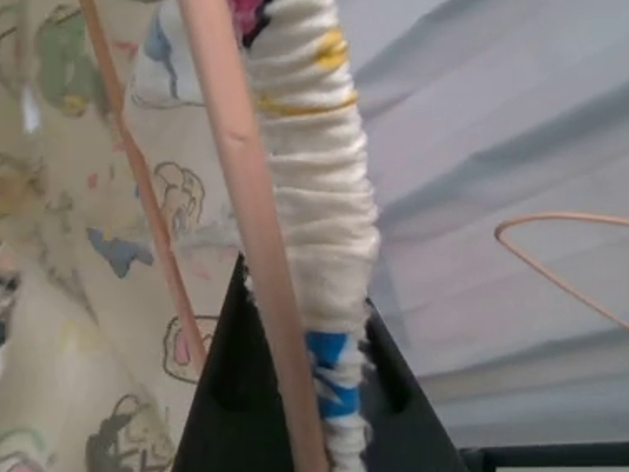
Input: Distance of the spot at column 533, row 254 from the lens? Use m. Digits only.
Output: 1.34
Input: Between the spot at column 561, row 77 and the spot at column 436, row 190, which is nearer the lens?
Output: spot at column 561, row 77
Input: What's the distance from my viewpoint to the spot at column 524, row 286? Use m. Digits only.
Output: 1.35
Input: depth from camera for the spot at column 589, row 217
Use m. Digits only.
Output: 1.24
